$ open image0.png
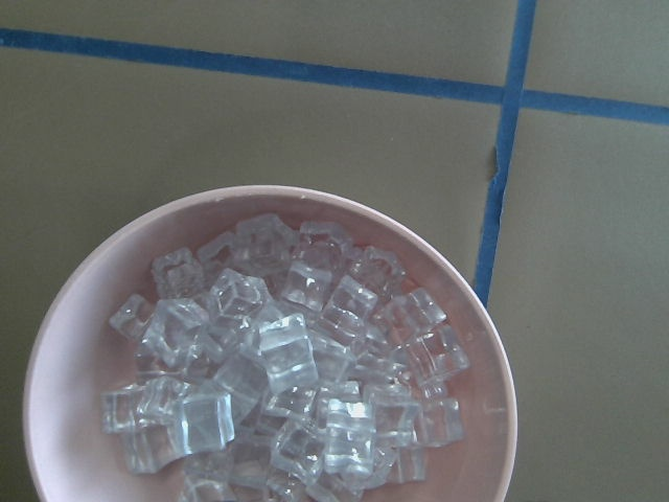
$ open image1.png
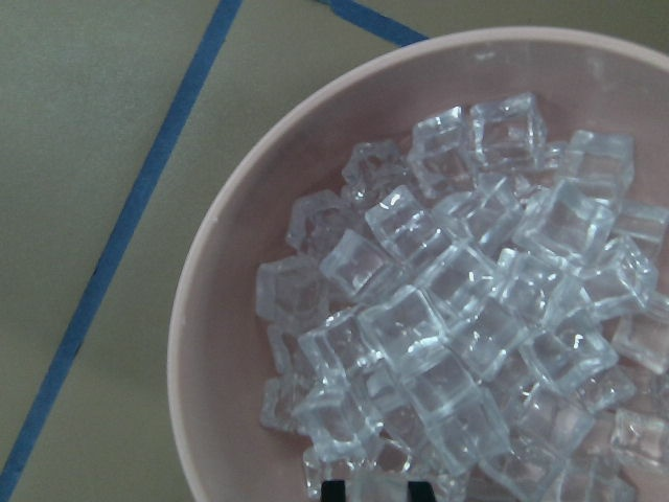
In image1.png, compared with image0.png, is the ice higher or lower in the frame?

Higher

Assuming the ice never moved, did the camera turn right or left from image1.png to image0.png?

Right

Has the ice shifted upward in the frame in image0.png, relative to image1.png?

No

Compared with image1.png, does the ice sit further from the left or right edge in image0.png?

Right

